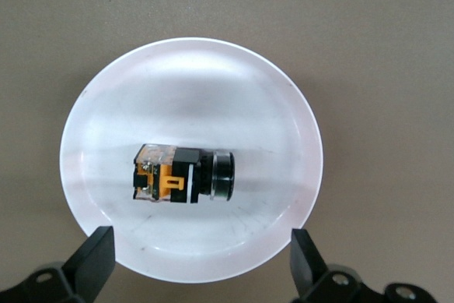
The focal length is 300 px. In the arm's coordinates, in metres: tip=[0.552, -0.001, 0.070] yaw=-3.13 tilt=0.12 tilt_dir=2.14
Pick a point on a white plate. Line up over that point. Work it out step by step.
White plate: at (197, 93)
Where the gripper would land: (204, 199)
Error right in the image ≈ -0.003 m
Error up in the image ≈ 0.070 m
Image right, in the arm's axes = (cos(yaw), sin(yaw)) = (cos(-3.13), sin(-3.13)) = (-1.000, -0.012)
Image up, in the arm's axes = (-sin(yaw), cos(yaw)) = (0.012, -1.000)
Move = error right * image right + error up * image up = -0.003 * (-1.000, -0.012) + 0.070 * (0.012, -1.000) = (0.004, -0.070) m
New position = tip + move = (0.552, -0.001) + (0.004, -0.070) = (0.556, -0.071) m
Distance to move = sqrt(0.004^2 + (-0.070)^2) = 0.070 m
Already lined up (within 0.02 m)? 0.070 >= 0.02, so no
